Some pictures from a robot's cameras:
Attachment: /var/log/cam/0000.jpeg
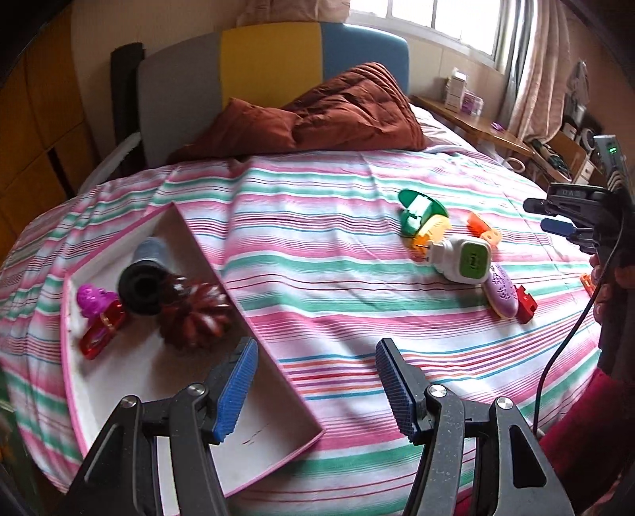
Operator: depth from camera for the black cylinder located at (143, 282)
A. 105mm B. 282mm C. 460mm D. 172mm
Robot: D.
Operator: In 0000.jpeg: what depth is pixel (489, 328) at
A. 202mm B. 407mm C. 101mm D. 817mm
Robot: A.
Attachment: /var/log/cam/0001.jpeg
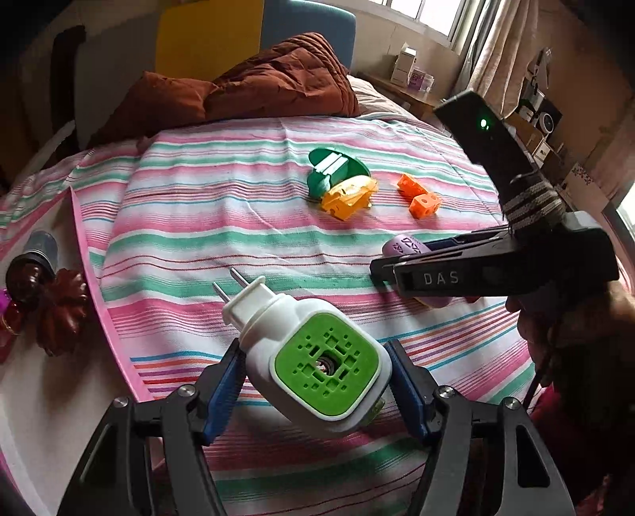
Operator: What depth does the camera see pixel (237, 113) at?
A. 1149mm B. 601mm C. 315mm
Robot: C.
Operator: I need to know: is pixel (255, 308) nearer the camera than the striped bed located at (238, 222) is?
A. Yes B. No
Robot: A.
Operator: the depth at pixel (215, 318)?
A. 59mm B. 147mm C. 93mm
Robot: B.
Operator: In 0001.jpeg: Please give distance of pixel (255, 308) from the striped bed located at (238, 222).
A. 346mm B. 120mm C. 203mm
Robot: B.
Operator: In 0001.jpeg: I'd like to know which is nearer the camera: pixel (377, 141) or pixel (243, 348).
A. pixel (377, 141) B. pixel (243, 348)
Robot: B.
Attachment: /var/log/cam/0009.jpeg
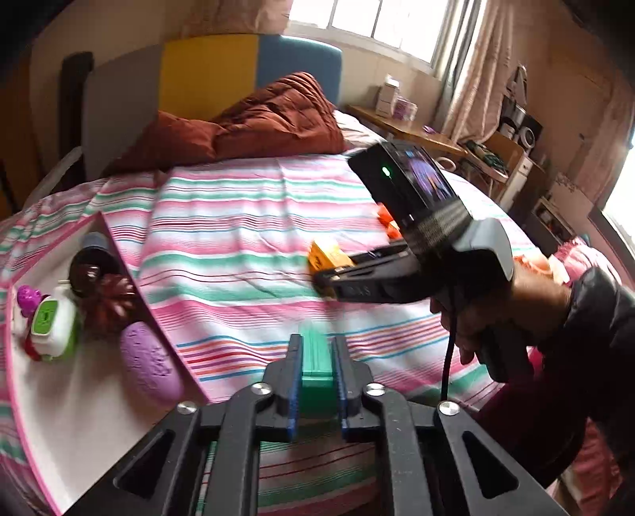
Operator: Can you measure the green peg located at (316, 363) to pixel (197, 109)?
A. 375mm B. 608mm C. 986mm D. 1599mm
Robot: C.
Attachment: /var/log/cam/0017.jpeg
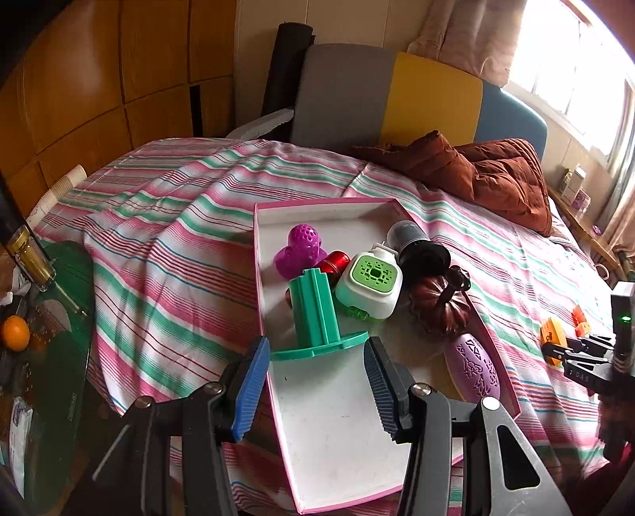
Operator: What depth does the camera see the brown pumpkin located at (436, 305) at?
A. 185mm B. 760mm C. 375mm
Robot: A.
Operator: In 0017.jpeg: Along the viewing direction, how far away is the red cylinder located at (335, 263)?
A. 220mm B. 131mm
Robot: A.
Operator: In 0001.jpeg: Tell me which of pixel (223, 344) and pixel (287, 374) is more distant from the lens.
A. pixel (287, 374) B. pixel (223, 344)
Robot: B.
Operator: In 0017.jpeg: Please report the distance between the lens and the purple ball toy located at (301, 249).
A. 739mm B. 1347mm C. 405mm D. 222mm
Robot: D.
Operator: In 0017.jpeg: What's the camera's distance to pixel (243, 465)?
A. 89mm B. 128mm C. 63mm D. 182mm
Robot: B.
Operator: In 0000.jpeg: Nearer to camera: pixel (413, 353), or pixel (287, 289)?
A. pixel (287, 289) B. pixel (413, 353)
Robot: B.
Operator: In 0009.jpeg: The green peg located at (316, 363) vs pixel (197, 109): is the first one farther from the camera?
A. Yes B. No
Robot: B.
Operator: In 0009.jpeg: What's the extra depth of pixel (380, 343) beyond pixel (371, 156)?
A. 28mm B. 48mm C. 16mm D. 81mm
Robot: D.
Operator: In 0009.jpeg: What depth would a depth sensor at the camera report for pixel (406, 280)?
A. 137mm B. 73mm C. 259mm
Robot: A.
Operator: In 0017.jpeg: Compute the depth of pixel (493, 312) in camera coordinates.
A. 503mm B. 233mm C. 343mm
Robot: B.
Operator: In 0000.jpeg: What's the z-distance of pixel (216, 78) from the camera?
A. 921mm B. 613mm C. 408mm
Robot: B.
